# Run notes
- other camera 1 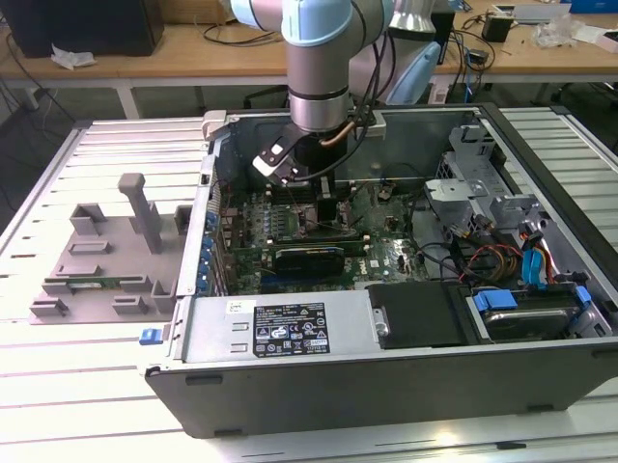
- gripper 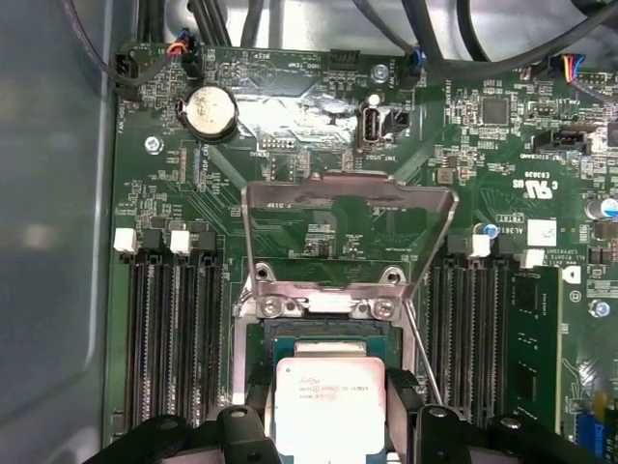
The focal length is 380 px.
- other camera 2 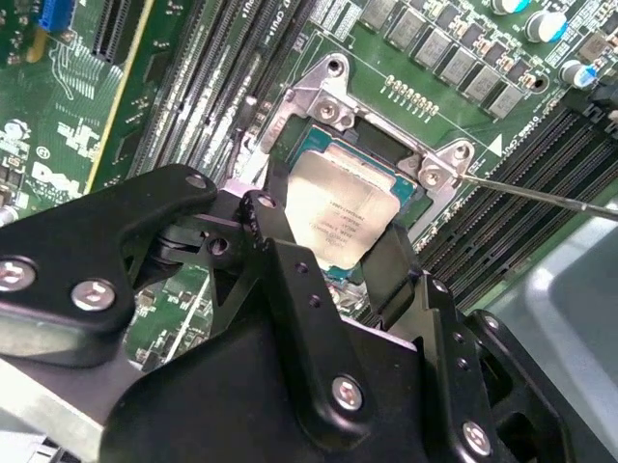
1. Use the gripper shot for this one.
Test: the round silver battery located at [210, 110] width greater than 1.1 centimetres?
Yes.
